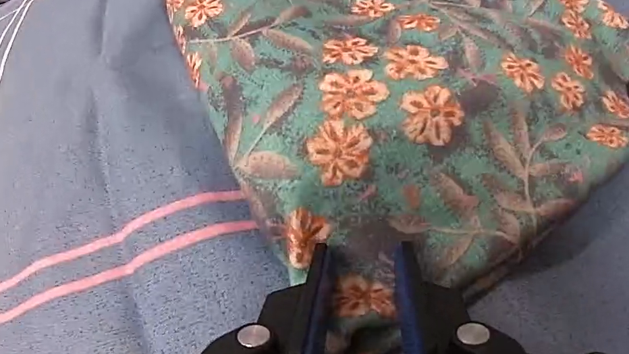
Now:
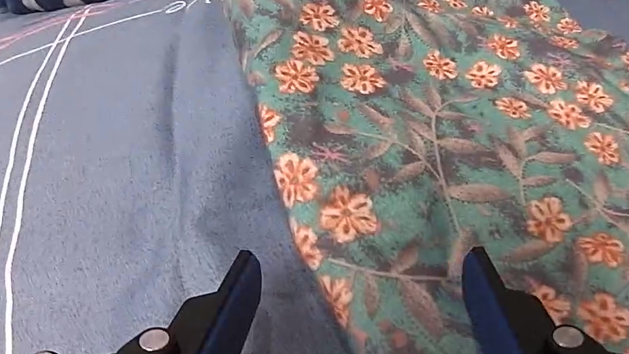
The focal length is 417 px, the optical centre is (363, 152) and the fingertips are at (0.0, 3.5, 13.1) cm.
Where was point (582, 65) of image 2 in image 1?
out of view
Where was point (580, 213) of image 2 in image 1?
[404, 3]
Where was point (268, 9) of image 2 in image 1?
out of view
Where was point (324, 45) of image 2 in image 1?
out of view
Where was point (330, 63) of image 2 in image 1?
out of view
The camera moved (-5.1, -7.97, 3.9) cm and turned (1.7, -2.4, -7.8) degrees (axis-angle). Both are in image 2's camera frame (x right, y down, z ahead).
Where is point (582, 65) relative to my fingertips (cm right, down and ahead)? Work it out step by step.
Match in image 1: out of view, so can't triangulate
Depth by eye: about 20.7 cm
Right of the camera: about 12.2 cm
Down from the camera: about -4.9 cm
Offset = (right, down, depth) - fingertips = (12.2, -4.9, 20.7) - (0.0, 3.5, 13.1) = (12.2, -8.4, 7.6) cm
Between the fingers? no
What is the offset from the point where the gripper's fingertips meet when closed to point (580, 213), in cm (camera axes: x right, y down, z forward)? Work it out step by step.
Match in image 1: (404, 3)
Lens distortion: too large to triangulate
Depth by eye: about 14.2 cm
Right of the camera: about 8.2 cm
Down from the camera: about 2.3 cm
Offset = (right, down, depth) - fingertips = (8.2, 2.3, 14.2) - (0.0, 3.5, 13.1) = (8.2, -1.2, 1.1) cm
Between the fingers? no
